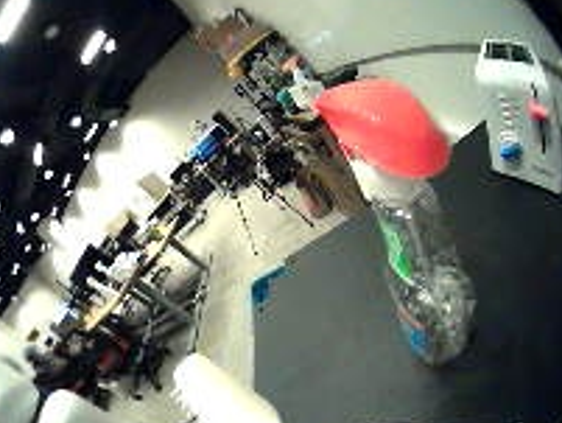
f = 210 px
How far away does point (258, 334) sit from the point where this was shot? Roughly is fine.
35 centimeters

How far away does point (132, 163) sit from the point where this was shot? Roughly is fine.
485 centimeters

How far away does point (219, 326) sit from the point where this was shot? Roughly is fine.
156 centimeters

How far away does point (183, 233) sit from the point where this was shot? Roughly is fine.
431 centimeters

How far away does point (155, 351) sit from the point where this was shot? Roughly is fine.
168 centimeters

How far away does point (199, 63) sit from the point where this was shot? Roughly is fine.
453 centimeters

